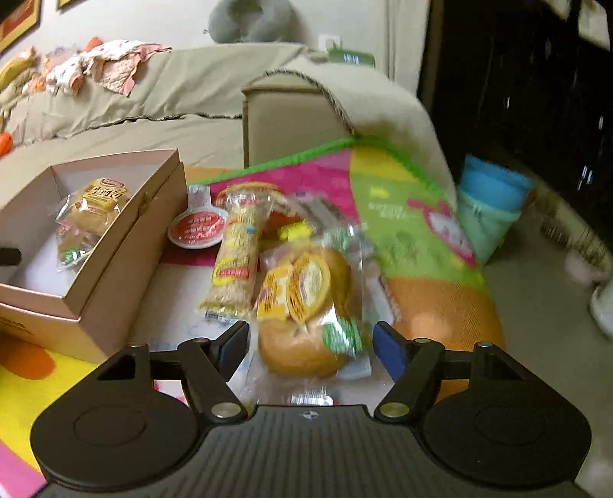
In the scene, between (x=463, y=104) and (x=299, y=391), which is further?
(x=463, y=104)

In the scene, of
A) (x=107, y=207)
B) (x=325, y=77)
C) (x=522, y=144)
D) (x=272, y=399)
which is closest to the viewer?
(x=272, y=399)

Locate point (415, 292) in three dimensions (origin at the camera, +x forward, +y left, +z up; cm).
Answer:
(22.1, -8.3, -2.6)

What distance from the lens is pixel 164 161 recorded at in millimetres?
221

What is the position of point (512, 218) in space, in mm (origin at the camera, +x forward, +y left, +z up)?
(931, -798, 167)

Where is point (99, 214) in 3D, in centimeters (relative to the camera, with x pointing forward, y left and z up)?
(20.8, 19.5, 4.3)

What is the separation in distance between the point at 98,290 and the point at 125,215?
0.193 ft

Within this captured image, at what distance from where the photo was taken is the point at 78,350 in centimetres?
13.4

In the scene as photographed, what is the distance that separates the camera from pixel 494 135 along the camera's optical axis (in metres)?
2.40

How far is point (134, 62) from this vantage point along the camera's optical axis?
29.54 inches

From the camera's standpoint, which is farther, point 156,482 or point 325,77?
point 325,77

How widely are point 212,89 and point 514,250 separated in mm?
1634

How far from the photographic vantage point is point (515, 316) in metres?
0.95

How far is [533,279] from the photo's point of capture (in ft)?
3.72

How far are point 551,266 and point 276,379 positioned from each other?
176.9 centimetres

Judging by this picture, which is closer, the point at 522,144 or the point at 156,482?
the point at 156,482

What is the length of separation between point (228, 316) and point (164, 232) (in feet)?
0.36

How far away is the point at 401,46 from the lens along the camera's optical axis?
0.56 meters

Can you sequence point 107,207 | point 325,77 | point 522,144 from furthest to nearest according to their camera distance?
point 522,144 → point 325,77 → point 107,207

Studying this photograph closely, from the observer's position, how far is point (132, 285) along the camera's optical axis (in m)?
0.18

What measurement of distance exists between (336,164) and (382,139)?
7.3 centimetres

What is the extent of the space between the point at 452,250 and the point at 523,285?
46.80 inches

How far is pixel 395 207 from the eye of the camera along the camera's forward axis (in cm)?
32.4
